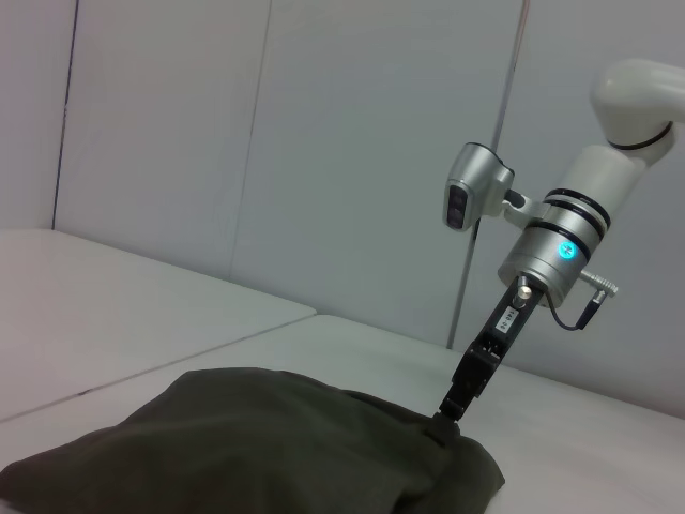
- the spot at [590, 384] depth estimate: 838 millimeters
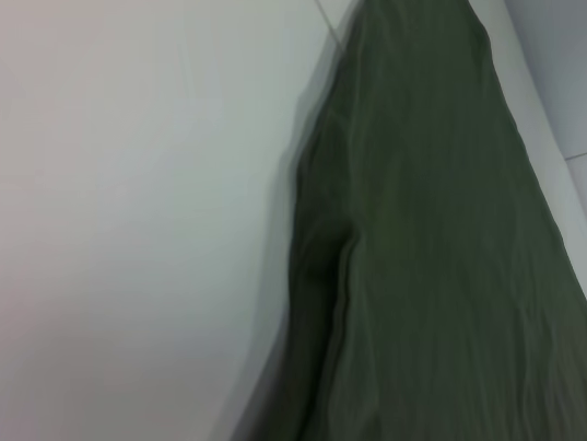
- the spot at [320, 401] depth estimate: 190 millimeters
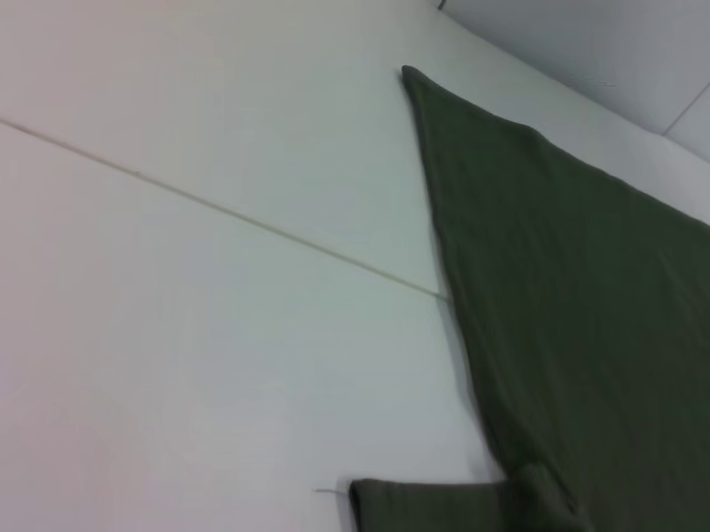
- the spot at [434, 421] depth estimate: 296 millimeters
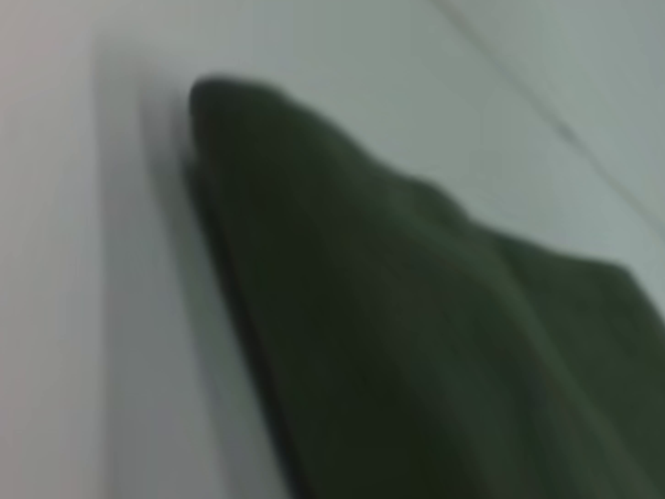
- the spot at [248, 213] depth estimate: 236 millimeters
